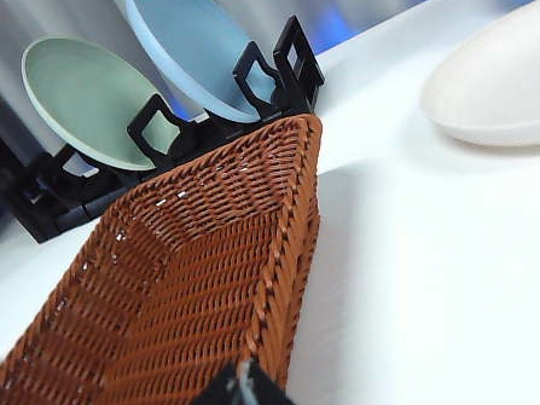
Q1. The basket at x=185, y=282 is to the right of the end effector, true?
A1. no

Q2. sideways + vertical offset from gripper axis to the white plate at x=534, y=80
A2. You'd move 20.4 cm right and 5.9 cm up.

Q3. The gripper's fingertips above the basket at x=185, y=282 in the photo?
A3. No.

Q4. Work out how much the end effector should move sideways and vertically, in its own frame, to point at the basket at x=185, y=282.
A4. Move the gripper 4.1 cm left and 8.3 cm down.

